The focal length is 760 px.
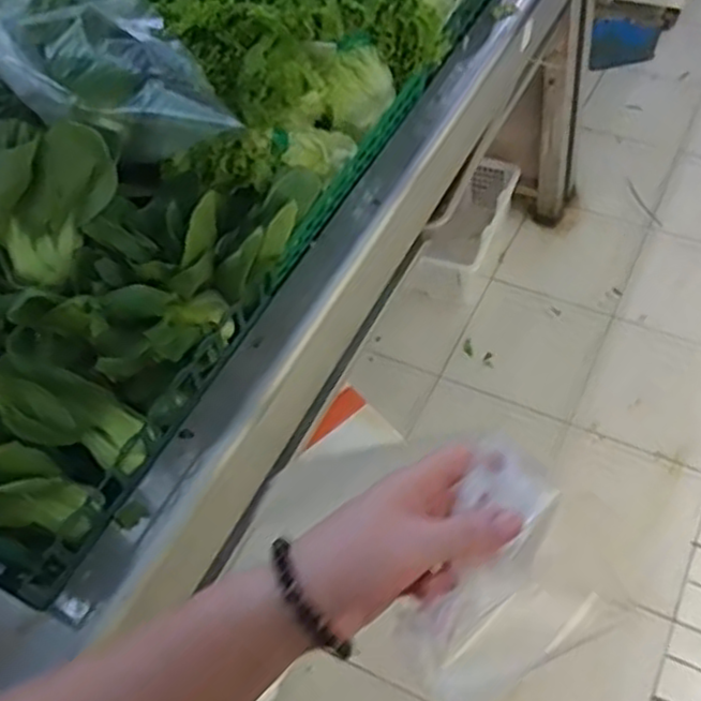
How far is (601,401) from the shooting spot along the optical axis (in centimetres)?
150.4

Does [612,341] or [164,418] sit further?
[612,341]

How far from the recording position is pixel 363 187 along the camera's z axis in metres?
0.88

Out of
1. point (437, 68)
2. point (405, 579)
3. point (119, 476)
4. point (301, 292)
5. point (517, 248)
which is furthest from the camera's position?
point (517, 248)

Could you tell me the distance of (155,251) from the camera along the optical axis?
0.70 m

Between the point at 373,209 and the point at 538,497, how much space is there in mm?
535

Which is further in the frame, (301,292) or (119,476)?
(301,292)

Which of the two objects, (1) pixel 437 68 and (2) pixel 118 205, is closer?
(2) pixel 118 205

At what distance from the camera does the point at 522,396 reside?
154.7cm

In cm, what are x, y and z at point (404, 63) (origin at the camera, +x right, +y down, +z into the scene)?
(6.5, -33.5, 87.2)

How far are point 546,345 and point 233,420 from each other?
39.42 inches

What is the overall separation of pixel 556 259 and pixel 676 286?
0.884 feet

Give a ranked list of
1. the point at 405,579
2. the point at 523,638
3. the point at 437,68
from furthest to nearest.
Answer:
the point at 523,638, the point at 437,68, the point at 405,579

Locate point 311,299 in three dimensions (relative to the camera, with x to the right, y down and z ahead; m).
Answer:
(-0.038, -0.054, 0.798)

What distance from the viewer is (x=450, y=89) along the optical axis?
948 millimetres

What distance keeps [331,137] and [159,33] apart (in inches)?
7.95

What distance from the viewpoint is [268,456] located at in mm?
783

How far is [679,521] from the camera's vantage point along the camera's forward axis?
1358 millimetres

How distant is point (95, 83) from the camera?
26.99 inches

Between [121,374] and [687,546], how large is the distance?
1075 millimetres

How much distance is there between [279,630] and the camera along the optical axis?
0.35 metres

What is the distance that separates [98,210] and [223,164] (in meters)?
0.14

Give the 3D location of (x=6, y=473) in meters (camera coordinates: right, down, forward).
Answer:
(-0.253, 0.090, 0.608)
